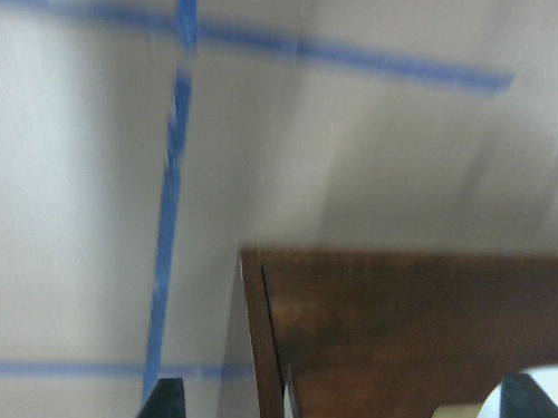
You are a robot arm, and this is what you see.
Input: Which is closest to the camera between the surface at (213,69) and the surface at (40,397)?
Output: The surface at (213,69) sits closer.
Input: Tell which is farther away: the surface at (122,9) or the surface at (89,164).
Output: The surface at (89,164) is further away.
Input: Please report the distance between the lens and the surface at (340,74).
Output: About 27.9 cm.
Input: i need the depth for the surface at (56,323)
Output: Its depth is about 34.7 cm.
Input: Distance of the surface at (484,130) from the lens?
Output: 31.2 cm or so.
Input: need distance the surface at (56,323) to the surface at (484,130)
Output: It's about 30.1 cm.
Input: So how far is the surface at (122,9) from the surface at (40,397)?
Output: Looks like 28.4 cm.
